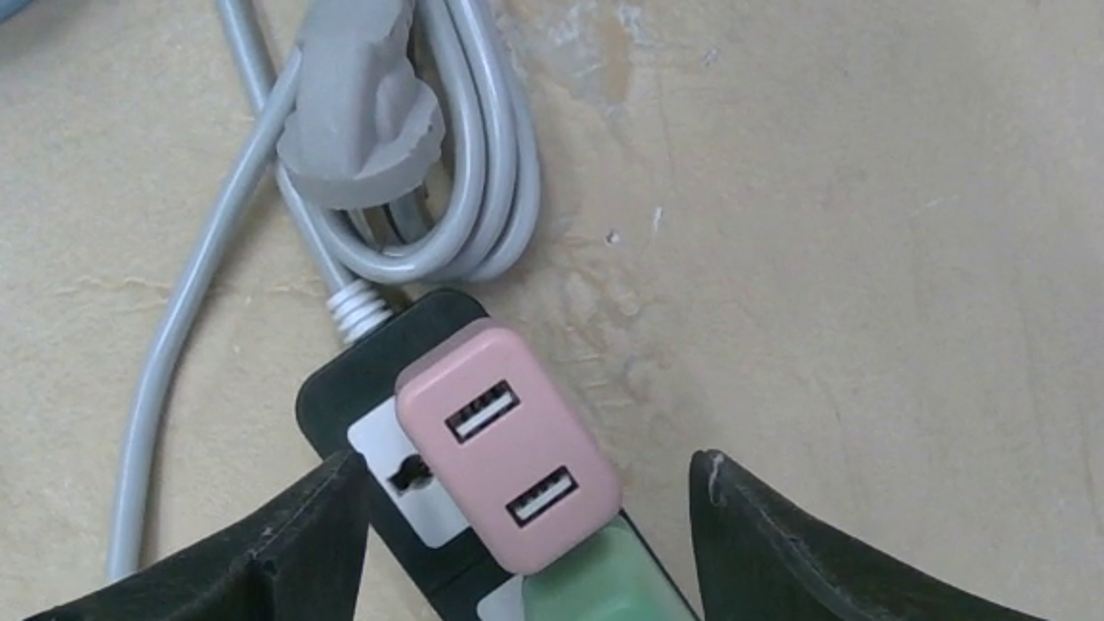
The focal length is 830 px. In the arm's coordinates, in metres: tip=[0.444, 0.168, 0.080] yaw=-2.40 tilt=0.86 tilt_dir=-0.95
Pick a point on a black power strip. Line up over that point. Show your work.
Black power strip: pixel (457, 572)
Going straight down, the gripper lands at: (528, 465)
Error right in the picture ≈ -0.011 m
Error up in the picture ≈ -0.029 m
Picture right, in the arm's axes = (cos(yaw), sin(yaw)) = (cos(-2.40), sin(-2.40)) = (-0.737, -0.675)
Picture up, in the arm's axes = (-sin(yaw), cos(yaw)) = (0.675, -0.737)
Move = error right × picture right + error up × picture up = -0.011 × (-0.737, -0.675) + (-0.029) × (0.675, -0.737) = (-0.011, 0.029) m
Goal = tip + move = (0.444, 0.168) + (-0.011, 0.029) = (0.433, 0.197) m
Length of the move = √((-0.011)² + 0.029²) = 0.031 m
Already lined up (within 0.02 m)? 0.031 ≥ 0.02, so no
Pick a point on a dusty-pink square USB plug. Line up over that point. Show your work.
Dusty-pink square USB plug: pixel (501, 438)
Going straight down, the gripper lands at: (528, 465)
Error right in the picture ≈ -0.005 m
Error up in the picture ≈ 0.006 m
Picture right, in the arm's axes = (cos(yaw), sin(yaw)) = (cos(-2.40), sin(-2.40)) = (-0.737, -0.675)
Picture up, in the arm's axes = (-sin(yaw), cos(yaw)) = (0.675, -0.737)
Move = error right × picture right + error up × picture up = -0.005 × (-0.737, -0.675) + 0.006 × (0.675, -0.737) = (0.008, -0.001) m
Goal = tip + move = (0.444, 0.168) + (0.008, -0.001) = (0.452, 0.167) m
Length of the move = √(0.008² + (-0.001)²) = 0.008 m
Already lined up (within 0.02 m)? 0.008 < 0.02, so yes
